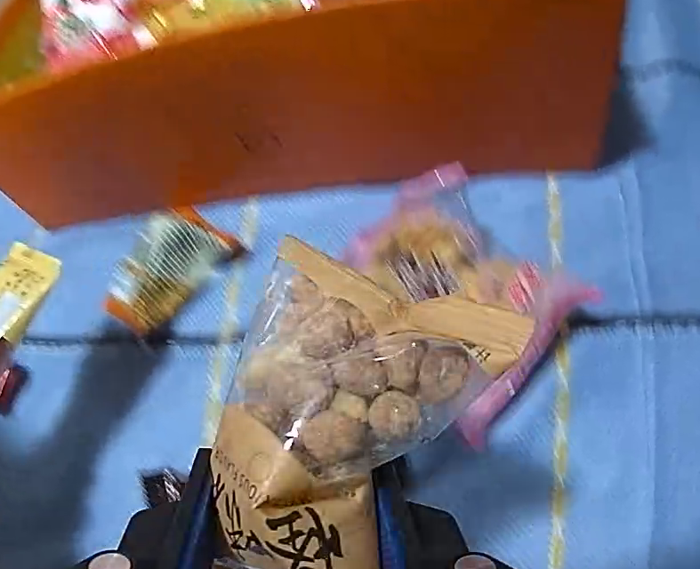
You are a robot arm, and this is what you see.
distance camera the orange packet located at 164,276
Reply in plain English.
Relative to the camera, the orange packet located at 164,276 sits at a depth of 26.3 centimetres.
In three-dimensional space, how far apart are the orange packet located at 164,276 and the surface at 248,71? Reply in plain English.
Going straight from the orange packet located at 164,276 to the surface at 248,71 covers 11.2 centimetres.
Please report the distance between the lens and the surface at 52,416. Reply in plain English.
The range from the camera to the surface at 52,416 is 25.6 centimetres.
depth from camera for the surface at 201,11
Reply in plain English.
The surface at 201,11 is at a depth of 23.6 centimetres.
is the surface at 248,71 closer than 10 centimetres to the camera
No
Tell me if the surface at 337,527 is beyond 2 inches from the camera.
Yes
